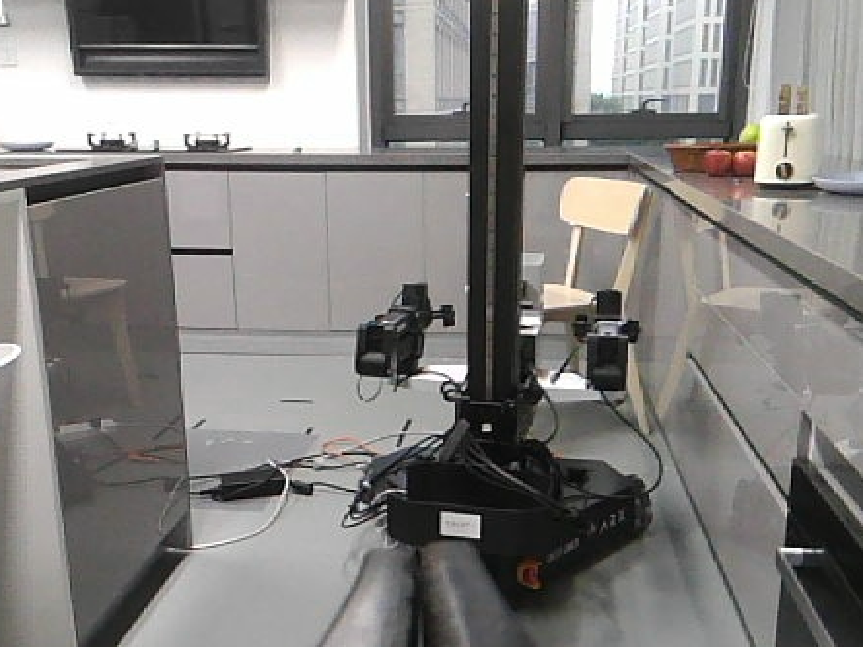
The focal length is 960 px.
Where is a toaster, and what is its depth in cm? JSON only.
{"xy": [786, 160], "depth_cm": 210.6}
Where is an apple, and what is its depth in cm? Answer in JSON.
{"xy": [718, 160], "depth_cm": 240.9}
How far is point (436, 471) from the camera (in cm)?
207.8
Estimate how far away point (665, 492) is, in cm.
262.0
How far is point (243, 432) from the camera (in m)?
3.177
